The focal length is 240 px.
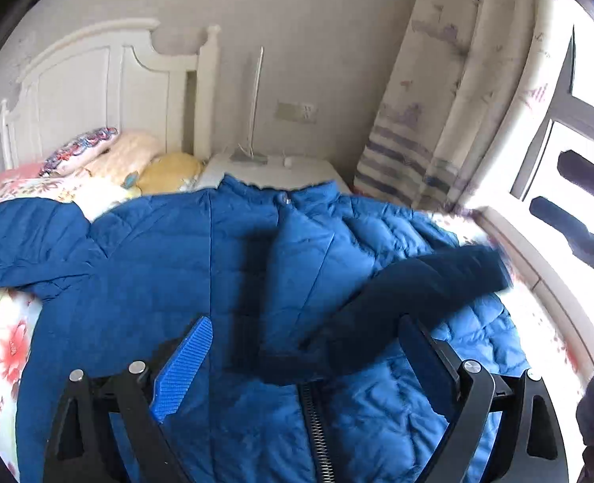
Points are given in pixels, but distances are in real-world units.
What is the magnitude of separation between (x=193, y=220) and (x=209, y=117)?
0.774 metres

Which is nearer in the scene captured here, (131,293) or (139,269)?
(131,293)

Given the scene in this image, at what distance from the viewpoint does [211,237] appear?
0.856 feet

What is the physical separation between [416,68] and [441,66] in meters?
0.091

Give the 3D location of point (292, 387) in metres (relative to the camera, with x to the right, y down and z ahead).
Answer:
(-0.004, 0.100, 0.147)

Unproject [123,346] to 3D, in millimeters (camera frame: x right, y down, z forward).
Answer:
(-134, 78, 141)

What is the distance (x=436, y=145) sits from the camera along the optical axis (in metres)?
0.592

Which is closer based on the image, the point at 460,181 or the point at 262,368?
the point at 262,368

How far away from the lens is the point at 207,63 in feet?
2.307

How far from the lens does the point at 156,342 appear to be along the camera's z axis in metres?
0.153

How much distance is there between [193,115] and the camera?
84.0cm

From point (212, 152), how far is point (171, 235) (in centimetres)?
83.6

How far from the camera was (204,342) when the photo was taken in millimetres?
103

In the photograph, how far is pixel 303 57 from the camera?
0.789m

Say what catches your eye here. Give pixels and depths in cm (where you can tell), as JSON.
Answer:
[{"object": "quilted blue jacket", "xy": [177, 290], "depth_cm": 19.8}, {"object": "floral bedspread", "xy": [9, 345]}]

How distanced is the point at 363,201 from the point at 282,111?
741 millimetres

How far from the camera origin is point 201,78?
0.737 meters
